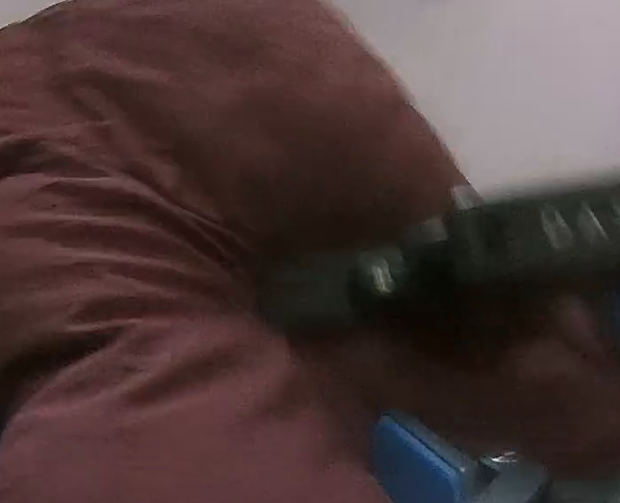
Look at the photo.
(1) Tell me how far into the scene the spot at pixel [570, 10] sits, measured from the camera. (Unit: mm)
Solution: Maybe 789 mm.
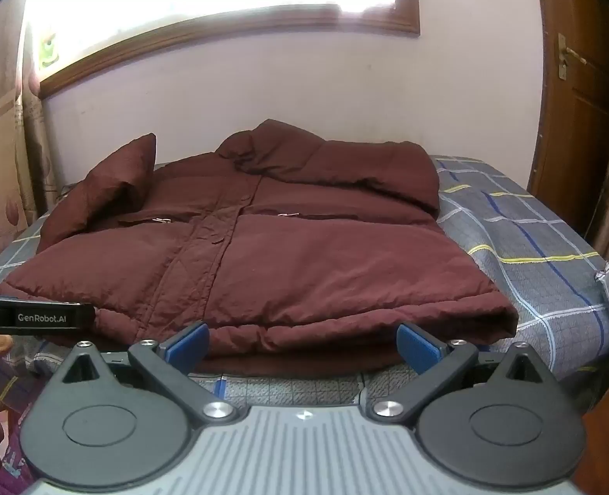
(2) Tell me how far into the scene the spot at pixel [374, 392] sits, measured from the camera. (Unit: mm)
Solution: Maybe 195 mm.
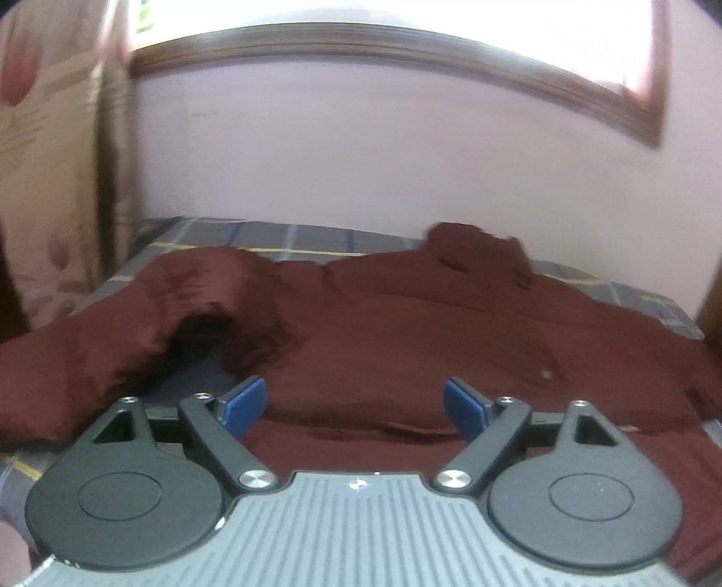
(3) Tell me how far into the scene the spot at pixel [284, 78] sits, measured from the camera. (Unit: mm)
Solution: Maybe 462 mm.
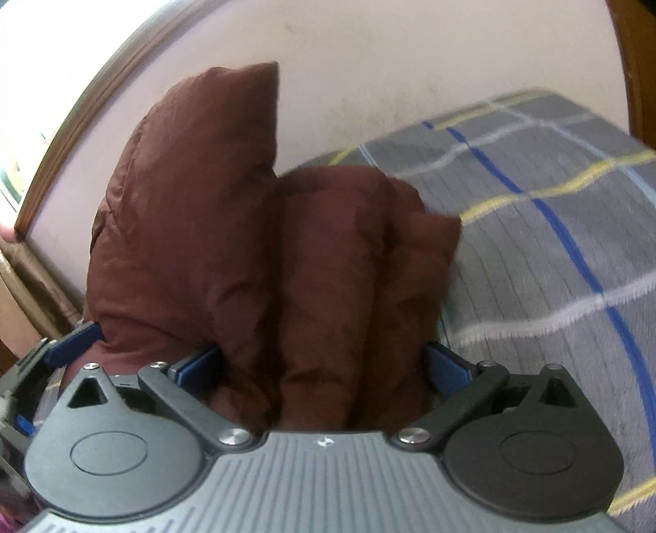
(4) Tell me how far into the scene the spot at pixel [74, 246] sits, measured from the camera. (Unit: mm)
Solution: Maybe 635 mm.
